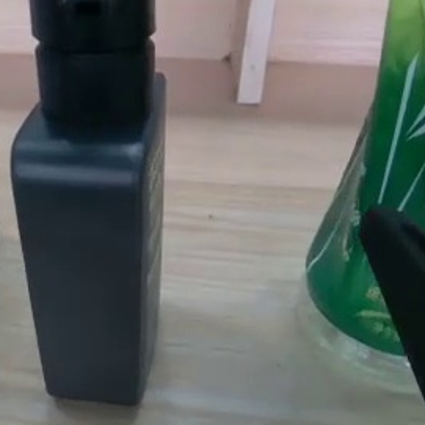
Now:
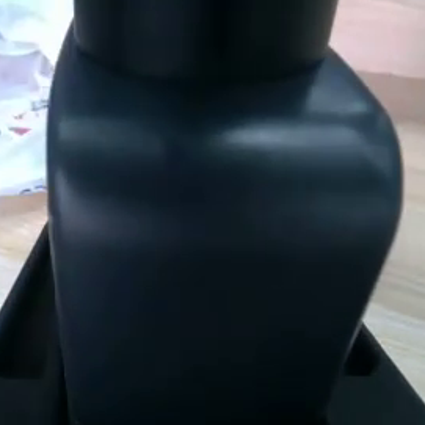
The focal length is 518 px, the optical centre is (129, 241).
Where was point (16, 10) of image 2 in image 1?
out of view
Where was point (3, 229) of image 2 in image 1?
out of view
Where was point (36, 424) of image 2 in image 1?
on the gripper
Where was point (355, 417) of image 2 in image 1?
on the gripper
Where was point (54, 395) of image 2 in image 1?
on the gripper
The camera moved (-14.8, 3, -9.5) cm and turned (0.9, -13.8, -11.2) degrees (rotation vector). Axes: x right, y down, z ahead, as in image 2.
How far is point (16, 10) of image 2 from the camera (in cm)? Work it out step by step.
Match in image 1: out of view, so can't triangulate
Depth by eye: about 53.5 cm
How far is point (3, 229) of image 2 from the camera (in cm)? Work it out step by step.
Match in image 1: out of view, so can't triangulate
Depth by eye: about 34.2 cm
